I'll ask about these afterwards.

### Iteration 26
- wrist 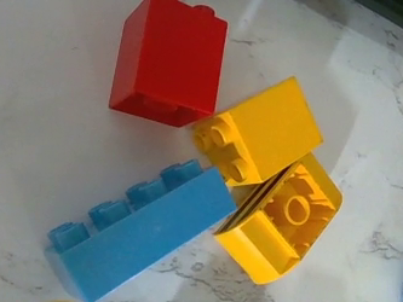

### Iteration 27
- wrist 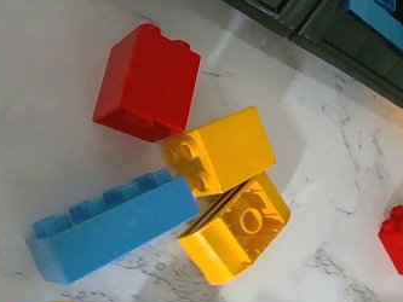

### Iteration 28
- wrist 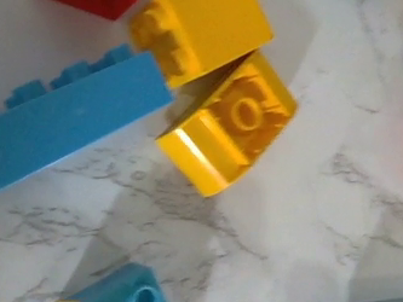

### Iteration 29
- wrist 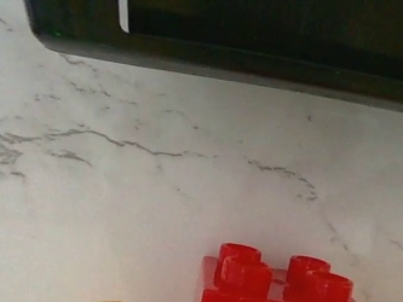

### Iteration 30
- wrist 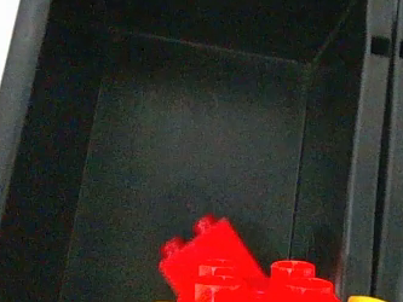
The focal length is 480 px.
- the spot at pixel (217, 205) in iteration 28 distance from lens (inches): 8.1
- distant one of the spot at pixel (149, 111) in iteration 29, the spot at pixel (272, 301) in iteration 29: spot at pixel (149, 111) in iteration 29
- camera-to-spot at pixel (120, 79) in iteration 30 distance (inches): 9.1
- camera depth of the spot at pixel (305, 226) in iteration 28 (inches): 9.0
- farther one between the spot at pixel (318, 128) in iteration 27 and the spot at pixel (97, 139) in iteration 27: spot at pixel (318, 128) in iteration 27
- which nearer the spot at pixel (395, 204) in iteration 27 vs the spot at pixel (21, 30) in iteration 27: spot at pixel (21, 30) in iteration 27
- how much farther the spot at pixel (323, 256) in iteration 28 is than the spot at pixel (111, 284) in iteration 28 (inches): 2.6
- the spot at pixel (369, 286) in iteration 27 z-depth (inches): 12.2
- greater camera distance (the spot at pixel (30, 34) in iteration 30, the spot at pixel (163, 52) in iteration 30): spot at pixel (163, 52) in iteration 30
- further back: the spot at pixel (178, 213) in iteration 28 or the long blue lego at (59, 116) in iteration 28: spot at pixel (178, 213) in iteration 28
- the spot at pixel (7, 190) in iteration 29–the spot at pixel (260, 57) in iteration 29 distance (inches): 2.6
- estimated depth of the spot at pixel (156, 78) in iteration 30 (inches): 9.1
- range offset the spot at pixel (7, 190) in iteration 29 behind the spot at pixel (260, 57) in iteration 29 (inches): 1.2
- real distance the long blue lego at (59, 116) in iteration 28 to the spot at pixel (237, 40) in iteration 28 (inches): 2.9
